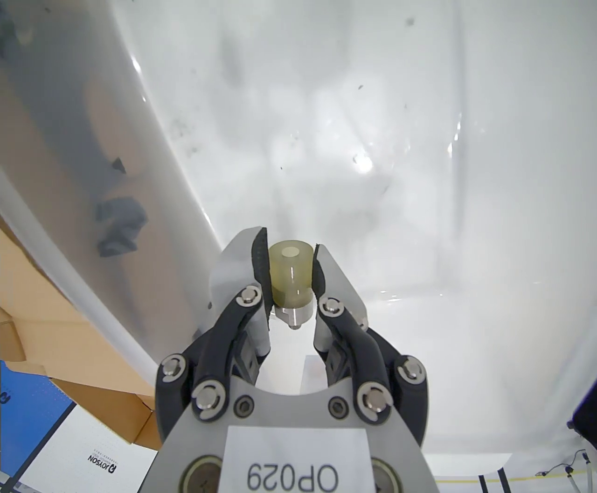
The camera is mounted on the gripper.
Depth to the tray floor at (373, 225), please. Use cm. Leave out the unit.
Answer:
15.2
Say how much deeper the surface at (113, 479) sits than the surface at (126, 360). Use cm. Leave out the unit.
Answer:
197.0
Depth reading at the surface at (248, 175)? Use cm. Leave out the unit.
Answer:
15.0
Can you tell if the surface at (132, 377) is more than 40cm away from the camera?
Answer:
No.
How far is the surface at (416, 292) from me, looking through this camera? Use cm. Leave out the unit.
Answer:
17.2
The surface at (72, 176) is how far from the camera? Use cm. Leave out the unit.
Answer:
9.7
